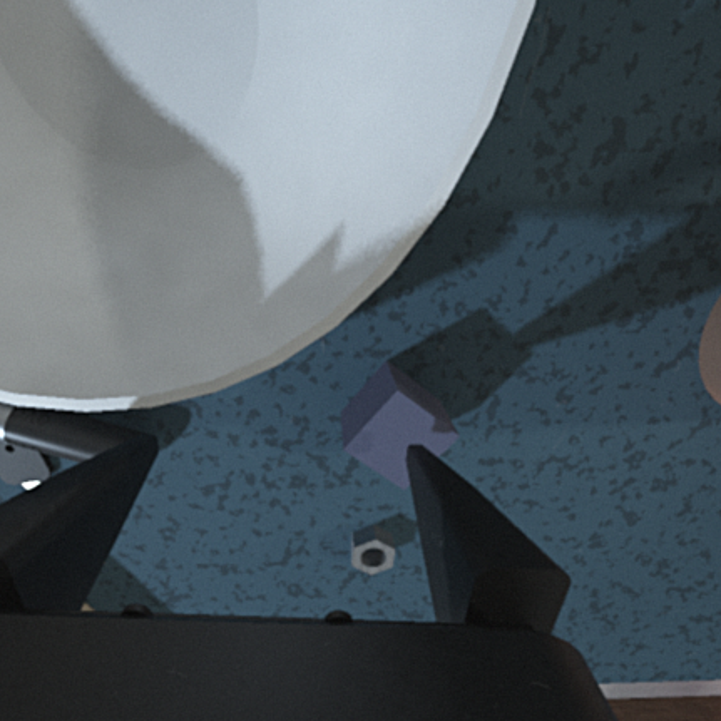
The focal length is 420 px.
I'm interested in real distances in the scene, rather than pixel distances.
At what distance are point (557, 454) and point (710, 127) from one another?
123mm

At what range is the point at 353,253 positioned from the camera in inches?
4.03

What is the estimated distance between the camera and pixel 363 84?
11.5 cm

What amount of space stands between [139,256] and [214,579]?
161 mm

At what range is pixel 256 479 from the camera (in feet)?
0.591

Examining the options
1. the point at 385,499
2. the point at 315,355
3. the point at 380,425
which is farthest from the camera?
the point at 385,499

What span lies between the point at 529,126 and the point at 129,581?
0.258 meters

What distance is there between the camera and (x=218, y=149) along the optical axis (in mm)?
133

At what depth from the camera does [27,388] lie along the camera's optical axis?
94 mm

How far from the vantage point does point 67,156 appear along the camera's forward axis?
129 millimetres

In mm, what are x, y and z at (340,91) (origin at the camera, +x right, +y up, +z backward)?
(-6, 72, -120)

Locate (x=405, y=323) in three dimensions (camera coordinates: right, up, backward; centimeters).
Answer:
(1.6, 1.3, -16.1)

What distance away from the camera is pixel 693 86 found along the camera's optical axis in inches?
5.65

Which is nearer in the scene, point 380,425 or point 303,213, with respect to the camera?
point 303,213

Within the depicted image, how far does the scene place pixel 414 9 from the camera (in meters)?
0.102

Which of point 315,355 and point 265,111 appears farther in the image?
point 315,355

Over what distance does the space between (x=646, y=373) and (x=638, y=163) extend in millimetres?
79
